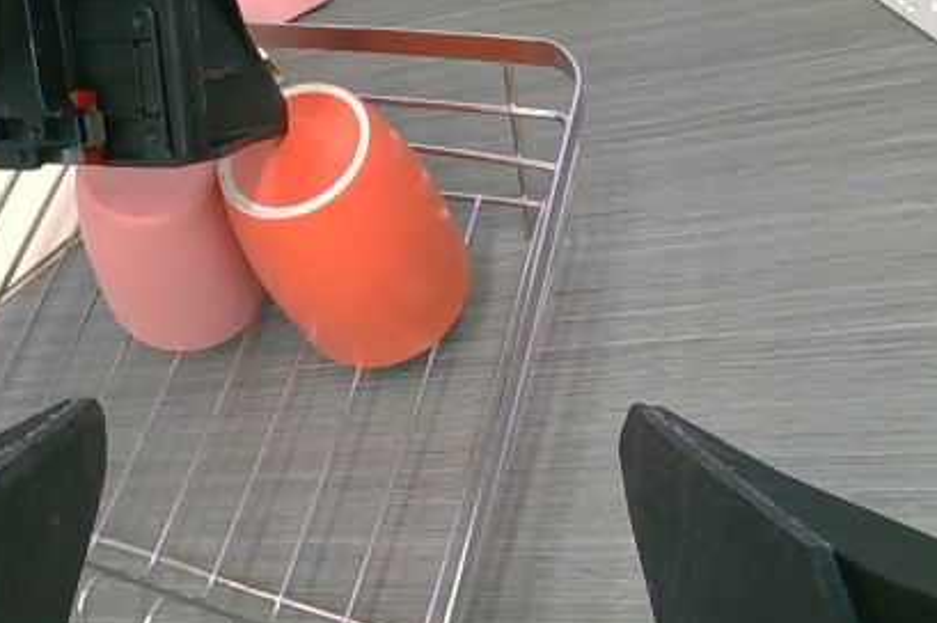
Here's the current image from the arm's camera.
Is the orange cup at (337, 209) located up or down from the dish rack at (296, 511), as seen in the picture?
up
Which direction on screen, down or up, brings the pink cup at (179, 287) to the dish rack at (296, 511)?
down
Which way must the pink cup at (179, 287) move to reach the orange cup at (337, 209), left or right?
right
